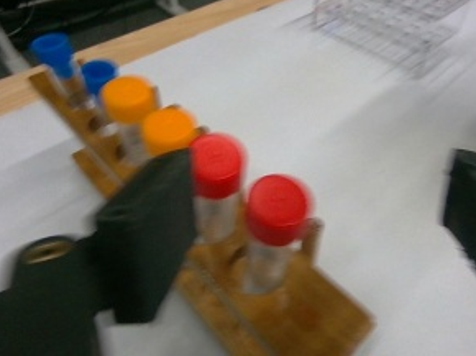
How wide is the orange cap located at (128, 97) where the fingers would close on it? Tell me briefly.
0.021 m, roughly.
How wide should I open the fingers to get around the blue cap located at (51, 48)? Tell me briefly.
Maybe 0.015 m.
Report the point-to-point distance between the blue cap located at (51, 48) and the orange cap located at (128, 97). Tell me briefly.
Estimated: 0.069 m.
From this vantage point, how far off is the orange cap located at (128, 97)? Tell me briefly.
0.149 m or so.
